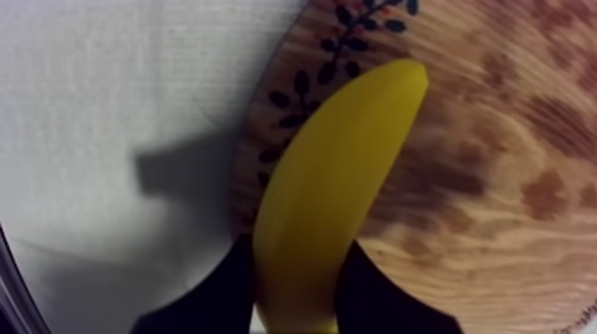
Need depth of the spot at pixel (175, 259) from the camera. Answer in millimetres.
~163 millimetres

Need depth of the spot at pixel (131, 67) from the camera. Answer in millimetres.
~123 millimetres

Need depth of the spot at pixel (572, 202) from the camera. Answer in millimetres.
~152 millimetres

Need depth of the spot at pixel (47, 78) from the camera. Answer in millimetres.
~123 millimetres

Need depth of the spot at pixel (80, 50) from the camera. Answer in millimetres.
~119 millimetres

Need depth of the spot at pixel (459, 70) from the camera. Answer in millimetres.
~125 millimetres

